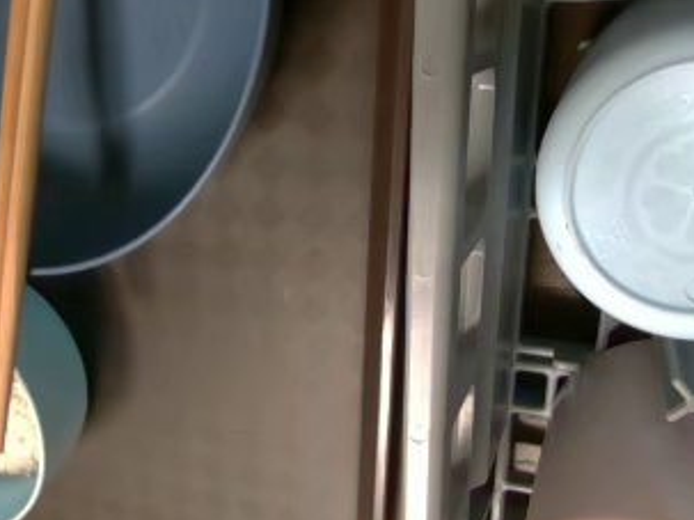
pixel (287,489) depth value (inches) = 11.9
pixel (493,326) distance from viewpoint (inches) = 7.6
farther target (pixel (420,134), pixel (257,198)) = pixel (257,198)
pixel (204,53) distance from lens (inches) = 10.1
shallower of pixel (422,475) and pixel (369,225) = pixel (422,475)
distance from pixel (422,475) to pixel (287,489) (inches) = 6.0
